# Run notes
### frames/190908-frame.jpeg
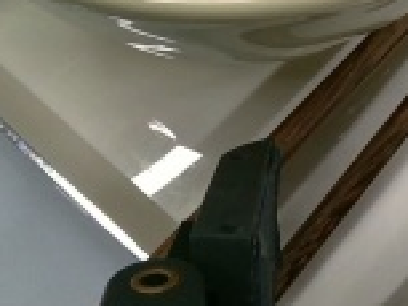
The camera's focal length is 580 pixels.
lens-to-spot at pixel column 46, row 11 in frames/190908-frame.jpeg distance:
14.6 centimetres.
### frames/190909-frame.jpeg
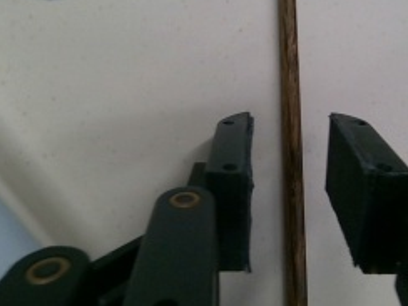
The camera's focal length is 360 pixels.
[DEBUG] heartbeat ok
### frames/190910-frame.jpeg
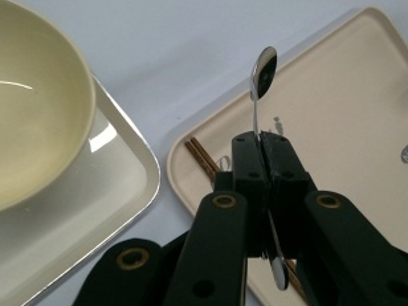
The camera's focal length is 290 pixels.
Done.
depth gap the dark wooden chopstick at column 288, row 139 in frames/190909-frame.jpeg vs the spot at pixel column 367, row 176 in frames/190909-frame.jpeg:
4.7 centimetres.
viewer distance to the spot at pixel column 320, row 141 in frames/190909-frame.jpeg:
12.1 centimetres.
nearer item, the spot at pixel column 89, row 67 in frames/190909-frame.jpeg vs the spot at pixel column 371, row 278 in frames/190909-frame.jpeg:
The spot at pixel column 89, row 67 in frames/190909-frame.jpeg.
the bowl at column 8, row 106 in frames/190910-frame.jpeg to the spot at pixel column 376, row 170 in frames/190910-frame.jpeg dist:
35.6 centimetres.
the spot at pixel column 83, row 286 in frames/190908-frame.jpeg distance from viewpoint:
13.6 centimetres.
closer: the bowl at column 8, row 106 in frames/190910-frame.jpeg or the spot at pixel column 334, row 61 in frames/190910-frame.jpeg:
The bowl at column 8, row 106 in frames/190910-frame.jpeg.
